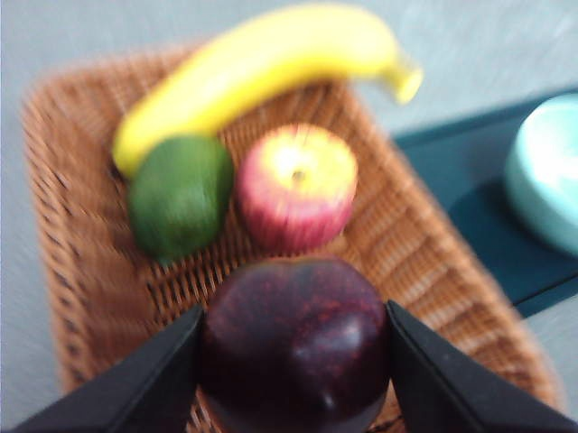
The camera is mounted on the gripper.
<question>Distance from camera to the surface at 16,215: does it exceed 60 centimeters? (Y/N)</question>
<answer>N</answer>
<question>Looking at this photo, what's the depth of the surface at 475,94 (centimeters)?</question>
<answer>The depth is 37.9 centimeters.</answer>
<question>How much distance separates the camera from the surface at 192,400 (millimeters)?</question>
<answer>Its depth is about 108 millimeters.</answer>
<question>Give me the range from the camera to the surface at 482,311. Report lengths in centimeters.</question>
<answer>20.4 centimeters, roughly.</answer>
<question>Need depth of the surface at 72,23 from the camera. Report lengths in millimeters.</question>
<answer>The depth is 378 millimeters.</answer>
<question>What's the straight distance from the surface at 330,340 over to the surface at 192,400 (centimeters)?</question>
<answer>Roughly 3.9 centimeters in a straight line.</answer>
